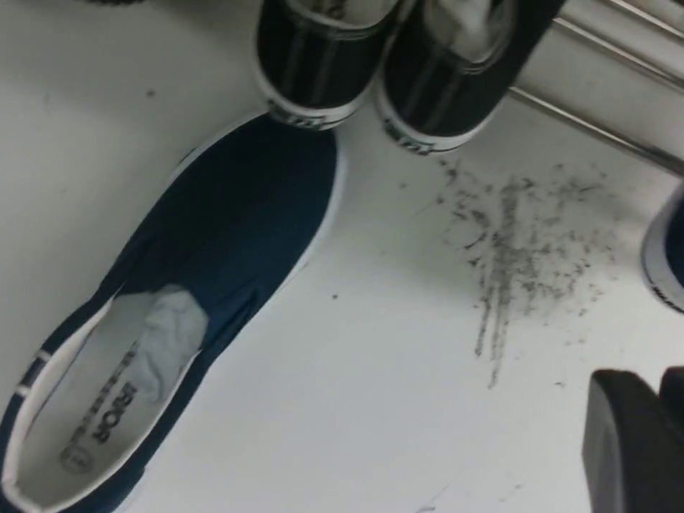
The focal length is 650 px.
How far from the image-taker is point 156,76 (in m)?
0.422

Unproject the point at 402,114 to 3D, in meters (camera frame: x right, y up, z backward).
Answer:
(0.032, 0.075, -0.343)

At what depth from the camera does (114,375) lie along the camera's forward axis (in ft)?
1.109

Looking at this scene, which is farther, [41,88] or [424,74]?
[41,88]

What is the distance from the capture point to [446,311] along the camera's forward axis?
42.2 centimetres

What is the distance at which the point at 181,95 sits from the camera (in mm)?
422

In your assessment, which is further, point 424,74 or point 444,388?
point 444,388

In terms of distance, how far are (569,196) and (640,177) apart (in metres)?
0.063

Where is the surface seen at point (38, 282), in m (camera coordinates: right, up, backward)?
(-0.173, -0.015, -0.380)

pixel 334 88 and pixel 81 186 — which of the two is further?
pixel 81 186

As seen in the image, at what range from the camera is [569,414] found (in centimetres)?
41.7

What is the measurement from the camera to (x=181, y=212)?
0.353 meters

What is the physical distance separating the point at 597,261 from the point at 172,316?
0.294 metres

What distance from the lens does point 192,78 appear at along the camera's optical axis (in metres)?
0.426

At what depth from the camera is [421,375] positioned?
407 mm

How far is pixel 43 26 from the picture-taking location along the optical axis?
0.416 metres

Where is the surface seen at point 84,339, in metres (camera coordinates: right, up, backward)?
(-0.133, -0.043, -0.344)

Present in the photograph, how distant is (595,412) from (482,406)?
1.005 ft

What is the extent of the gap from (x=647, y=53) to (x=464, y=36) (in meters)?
0.275

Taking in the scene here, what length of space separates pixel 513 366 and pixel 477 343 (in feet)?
0.092

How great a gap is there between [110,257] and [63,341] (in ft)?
0.225
